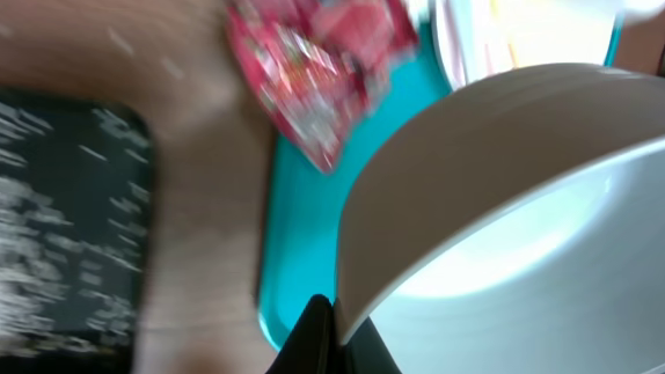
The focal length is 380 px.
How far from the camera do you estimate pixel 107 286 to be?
0.258 metres

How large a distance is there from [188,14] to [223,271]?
0.182 meters

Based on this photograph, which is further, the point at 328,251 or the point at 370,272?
the point at 328,251

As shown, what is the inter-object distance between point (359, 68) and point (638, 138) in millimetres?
205

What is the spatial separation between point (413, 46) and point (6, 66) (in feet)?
0.802

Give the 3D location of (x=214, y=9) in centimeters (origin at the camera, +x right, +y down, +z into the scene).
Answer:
(-7.8, -11.7, 24.6)

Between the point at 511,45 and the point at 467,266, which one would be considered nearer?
the point at 467,266

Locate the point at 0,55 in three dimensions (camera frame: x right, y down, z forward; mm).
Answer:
(-191, -76, 215)

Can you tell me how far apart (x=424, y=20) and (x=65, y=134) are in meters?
0.264

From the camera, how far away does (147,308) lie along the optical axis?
0.274 m

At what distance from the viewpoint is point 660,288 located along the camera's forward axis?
0.421 ft

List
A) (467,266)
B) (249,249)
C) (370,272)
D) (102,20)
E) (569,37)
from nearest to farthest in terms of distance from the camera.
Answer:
(370,272)
(467,266)
(102,20)
(249,249)
(569,37)

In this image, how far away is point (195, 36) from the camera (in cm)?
24.6

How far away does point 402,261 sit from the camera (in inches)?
2.77

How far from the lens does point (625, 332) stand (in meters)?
0.132

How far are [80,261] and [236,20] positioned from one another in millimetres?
186

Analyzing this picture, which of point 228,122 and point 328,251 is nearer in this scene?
point 228,122

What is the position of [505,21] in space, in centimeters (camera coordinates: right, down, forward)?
(14.1, -13.4, 30.0)

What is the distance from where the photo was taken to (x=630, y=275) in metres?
0.134

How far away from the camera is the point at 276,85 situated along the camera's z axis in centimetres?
24.1

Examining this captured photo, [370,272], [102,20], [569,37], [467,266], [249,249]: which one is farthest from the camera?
[569,37]

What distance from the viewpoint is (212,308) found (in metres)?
0.290

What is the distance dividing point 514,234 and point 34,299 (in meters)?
0.287
